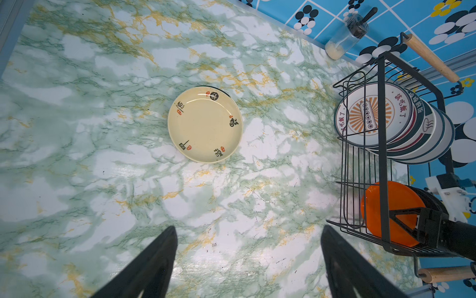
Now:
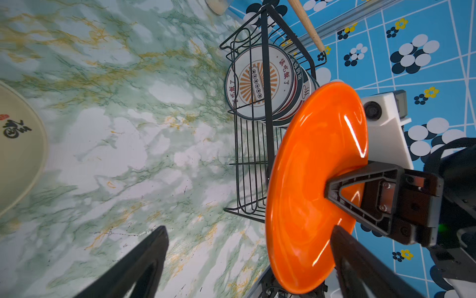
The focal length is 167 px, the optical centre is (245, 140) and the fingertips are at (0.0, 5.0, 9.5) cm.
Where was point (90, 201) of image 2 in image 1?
[249, 168]
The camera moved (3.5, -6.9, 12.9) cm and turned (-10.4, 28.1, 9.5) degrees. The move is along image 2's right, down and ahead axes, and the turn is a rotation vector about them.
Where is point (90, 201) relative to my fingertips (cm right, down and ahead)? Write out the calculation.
In image 1: (249, 168)
Lens distortion: small
With the camera's turn undone = (249, 168) rotated by (10.4, -28.1, -9.5) degrees = (164, 145)
Shift in x = 164 − 90 = 74 px
Pixels from centre = 164 − 245 = -81 px
Depth = (focal length × move right − pixels from centre × move ahead) ÷ shift = (167 × 3.5 − (-81) × 12.9) ÷ 74 = (584.5 − (-1044.9)) ÷ 74 = 1629.4 ÷ 74 = 22.0 cm
Right of the camera ≈ -20.6 cm
Down from the camera ≈ 7.5 cm
From the fingertips = (right, down, depth) − fingertips = (-20.6, 7.5, 22.0) − (0.0, 5.0, 9.5) = (-20.6, 2.5, 12.5) cm
If I closed now, would that point be between the fingertips? no
